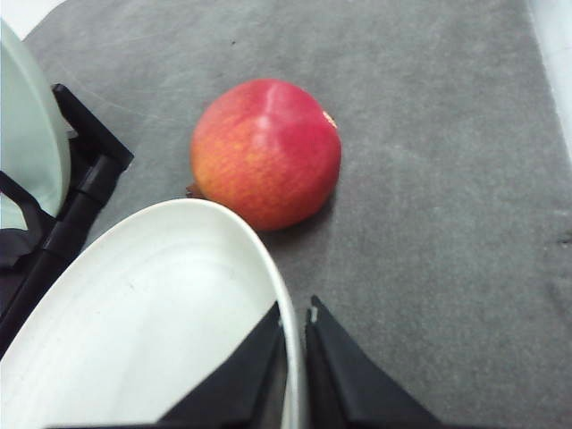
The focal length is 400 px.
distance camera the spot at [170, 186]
0.309 meters
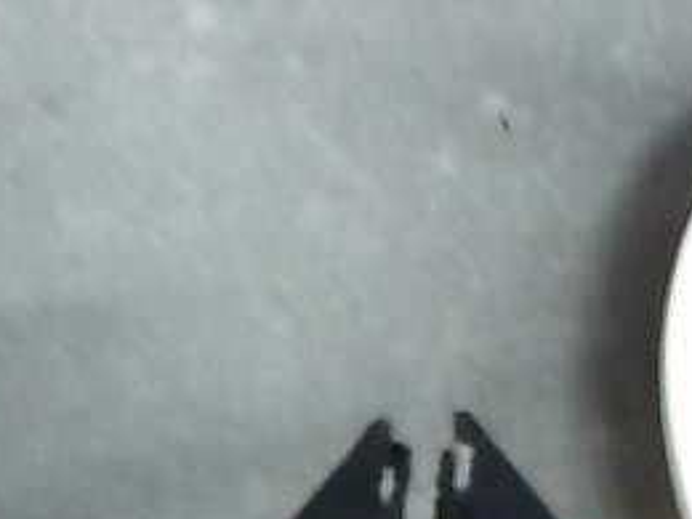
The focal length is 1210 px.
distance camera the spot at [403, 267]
0.288 meters
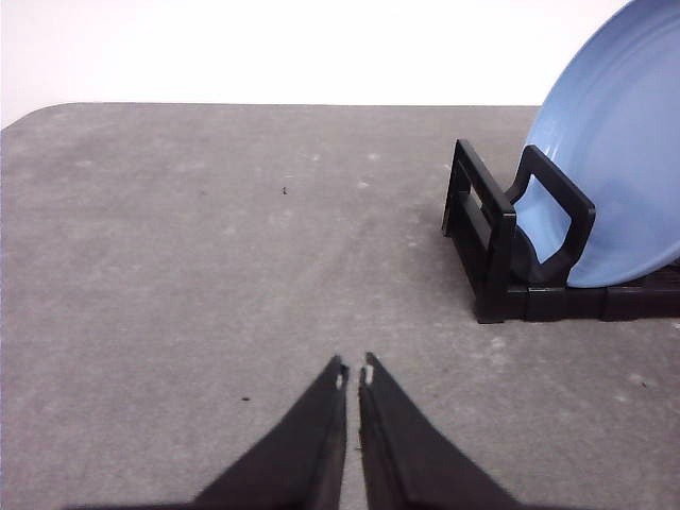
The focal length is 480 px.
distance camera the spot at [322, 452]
0.081 meters
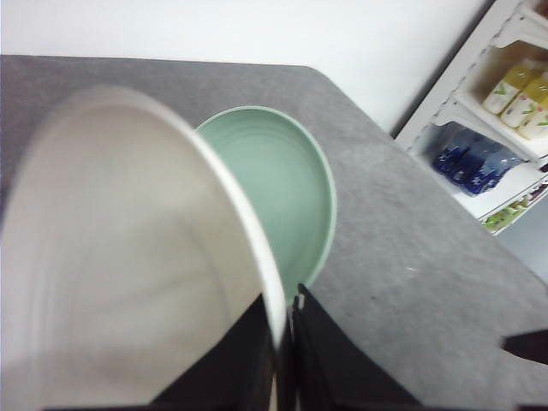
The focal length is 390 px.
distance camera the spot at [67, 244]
0.196 meters
